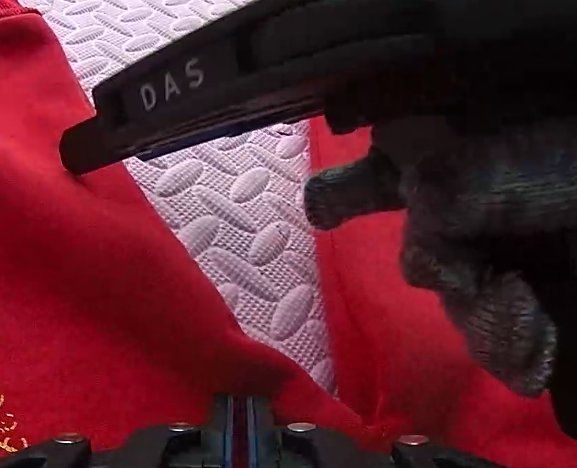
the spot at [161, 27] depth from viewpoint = 328 mm.
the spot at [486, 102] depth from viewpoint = 104 mm.
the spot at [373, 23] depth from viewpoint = 87 mm.
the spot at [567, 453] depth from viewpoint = 216 mm.
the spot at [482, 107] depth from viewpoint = 106 mm.
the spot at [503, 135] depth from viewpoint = 107 mm.
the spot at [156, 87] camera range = 109 mm.
